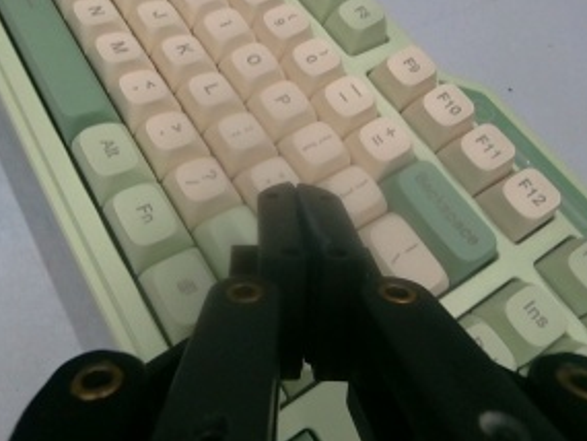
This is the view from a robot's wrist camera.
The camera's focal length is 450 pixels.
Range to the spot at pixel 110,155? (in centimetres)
12.3 centimetres
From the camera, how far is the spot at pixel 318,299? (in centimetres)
8.1 centimetres
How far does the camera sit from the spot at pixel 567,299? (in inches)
5.3 inches
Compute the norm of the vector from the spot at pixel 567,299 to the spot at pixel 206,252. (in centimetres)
10.4 centimetres
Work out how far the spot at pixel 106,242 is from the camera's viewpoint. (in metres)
0.118 metres
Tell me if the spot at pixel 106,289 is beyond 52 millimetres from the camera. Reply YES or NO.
YES
